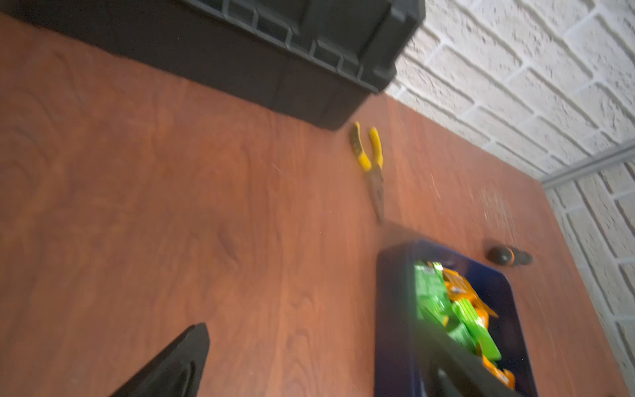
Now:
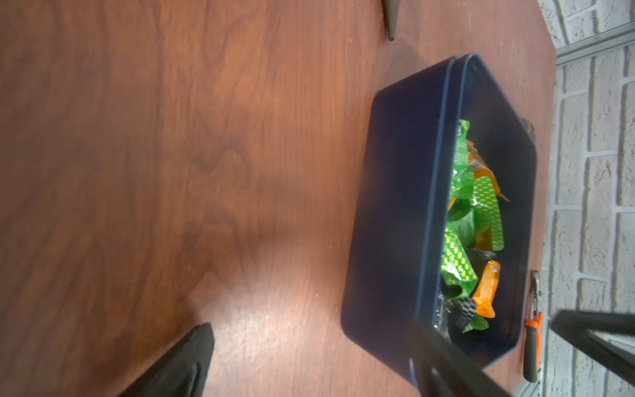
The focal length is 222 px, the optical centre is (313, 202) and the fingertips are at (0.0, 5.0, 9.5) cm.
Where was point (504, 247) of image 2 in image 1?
[502, 358]
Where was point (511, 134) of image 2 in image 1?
[479, 270]
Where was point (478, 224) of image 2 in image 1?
[473, 335]
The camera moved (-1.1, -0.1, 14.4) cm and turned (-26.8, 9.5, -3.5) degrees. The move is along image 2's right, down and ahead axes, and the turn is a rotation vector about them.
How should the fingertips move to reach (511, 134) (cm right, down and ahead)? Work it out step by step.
In image 1: (479, 270)
Lens distortion: small
With the camera's turn undone = (479, 270) rotated by (26.8, -9.5, 3.5) degrees = (422, 170)
Shift in x = 422 − 511 = -89 px
Pixels from centre = 422 − 313 = 109 px
Depth = (focal length × move right − pixels from centre × move ahead) / shift = (222 × (-1.1) − 109 × 14.4) / (-89) = (-244.2 − 1569.6) / (-89) = -1813.8 / (-89) = 20.4 cm
Right of the camera ≈ 18.2 cm
Down from the camera ≈ -5.9 cm
From the fingertips = (right, down, depth) − fingertips = (18.2, -5.9, 20.4) − (0.0, 5.0, 9.5) = (18.2, -10.9, 10.9) cm
If I closed now, would that point be between the fingertips? no
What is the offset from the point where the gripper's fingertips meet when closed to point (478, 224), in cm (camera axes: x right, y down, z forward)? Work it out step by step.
In image 1: (473, 335)
Lens distortion: small
With the camera's turn undone = (473, 335) rotated by (26.8, -9.5, 3.5) degrees = (402, 219)
Shift in x = 402 − 478 = -76 px
Pixels from centre = 402 − 313 = 89 px
Depth = (focal length × move right − pixels from centre × move ahead) / shift = (222 × (-1.1) − 89 × 14.4) / (-76) = (-244.2 − 1281.6) / (-76) = -1525.8 / (-76) = 20.1 cm
Right of the camera ≈ 15.0 cm
Down from the camera ≈ 1.8 cm
From the fingertips = (right, down, depth) − fingertips = (15.0, 1.8, 20.1) − (0.0, 5.0, 9.5) = (15.0, -3.2, 10.6) cm
If I closed now, would that point be between the fingertips? no
